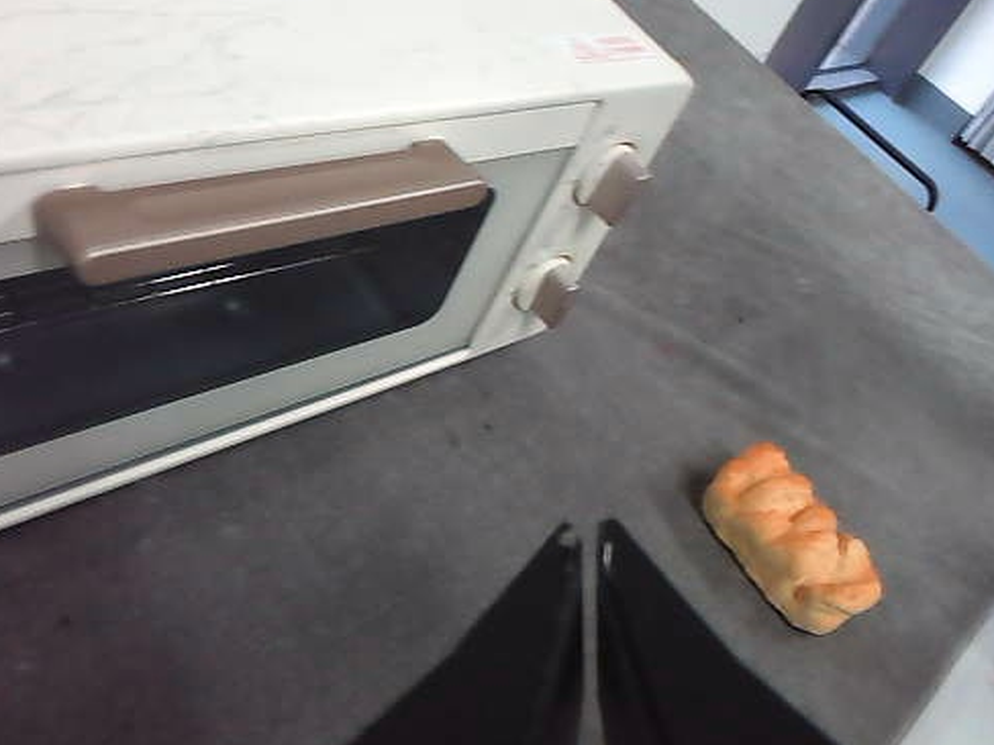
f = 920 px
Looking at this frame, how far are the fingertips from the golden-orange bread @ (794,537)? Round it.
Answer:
39 cm
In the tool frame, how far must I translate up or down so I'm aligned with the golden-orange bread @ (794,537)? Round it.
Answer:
20 cm down
